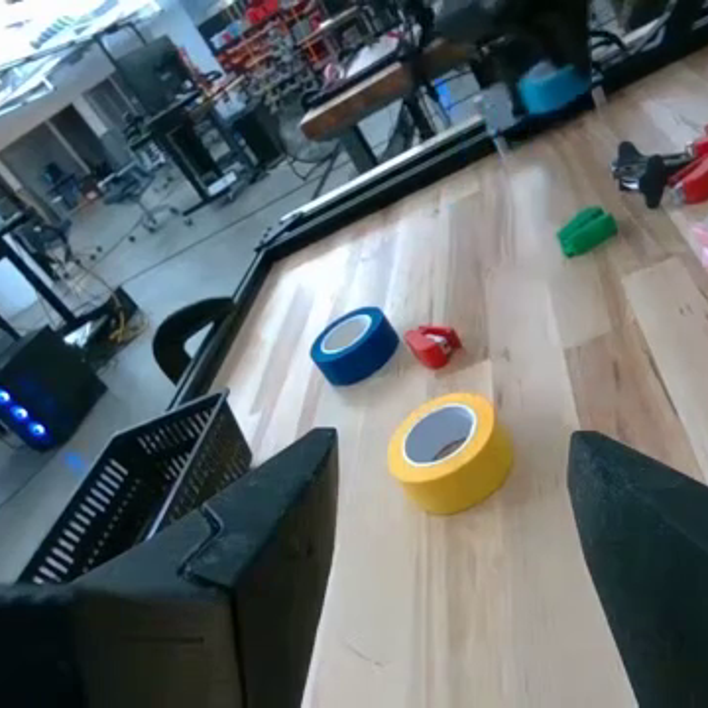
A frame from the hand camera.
Q1. Would you say the blue tape roll @ (356,343) is left or right of the gripper?
A1. left

Q2. Is the gripper lined up with the yellow tape roll @ (449,443) to within 38 mm?
A2. No

Q3. How far away along the pointing direction is the blue tape roll @ (356,343) from the gripper fingertips? (in millimetres) Number only.
A3. 328

Q4. How far past the fingertips, in the pointing direction, is the yellow tape roll @ (449,443)? (in millimetres) Number only.
A4. 191

